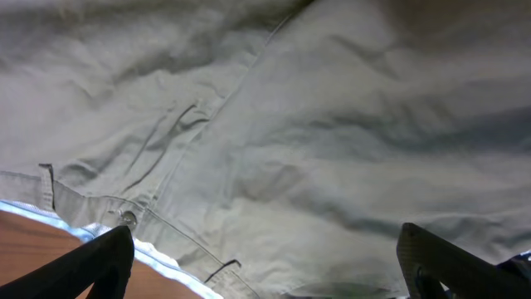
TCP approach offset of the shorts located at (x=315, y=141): 5.4 inches
